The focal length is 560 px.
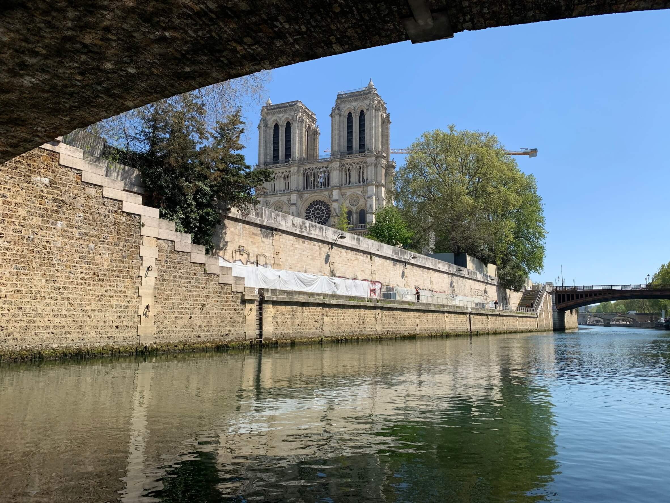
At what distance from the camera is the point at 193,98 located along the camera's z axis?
1830 cm

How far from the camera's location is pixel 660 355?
20.5 m

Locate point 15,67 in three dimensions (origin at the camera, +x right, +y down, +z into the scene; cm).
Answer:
(-276, -159, 480)

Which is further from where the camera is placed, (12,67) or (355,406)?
(355,406)

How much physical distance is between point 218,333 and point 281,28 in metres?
14.7

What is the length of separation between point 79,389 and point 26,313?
4.96 metres

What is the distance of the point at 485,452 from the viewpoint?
18.4 ft

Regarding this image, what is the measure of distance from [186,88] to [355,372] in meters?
8.38

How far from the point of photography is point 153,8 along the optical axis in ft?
13.4

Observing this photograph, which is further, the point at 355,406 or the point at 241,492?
the point at 355,406

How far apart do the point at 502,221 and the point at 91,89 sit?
160 feet

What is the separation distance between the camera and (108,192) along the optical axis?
584 inches

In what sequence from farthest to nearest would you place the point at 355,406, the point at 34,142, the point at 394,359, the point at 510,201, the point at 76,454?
the point at 510,201, the point at 394,359, the point at 355,406, the point at 34,142, the point at 76,454

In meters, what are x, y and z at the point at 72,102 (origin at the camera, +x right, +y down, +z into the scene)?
(-2.54, -1.44, 5.39)

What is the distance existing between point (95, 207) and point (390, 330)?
1776cm

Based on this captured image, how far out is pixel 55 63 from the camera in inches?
188

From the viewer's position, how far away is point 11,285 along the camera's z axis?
1241 cm

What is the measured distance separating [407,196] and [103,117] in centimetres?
4693

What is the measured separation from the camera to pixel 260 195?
2233 cm

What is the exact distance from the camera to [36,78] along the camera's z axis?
497 centimetres

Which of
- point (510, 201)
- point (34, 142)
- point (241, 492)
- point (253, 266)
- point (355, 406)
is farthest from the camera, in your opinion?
point (510, 201)

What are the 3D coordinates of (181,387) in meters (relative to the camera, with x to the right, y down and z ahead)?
(-2.58, 2.29, 9.36)

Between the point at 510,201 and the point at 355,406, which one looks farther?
the point at 510,201
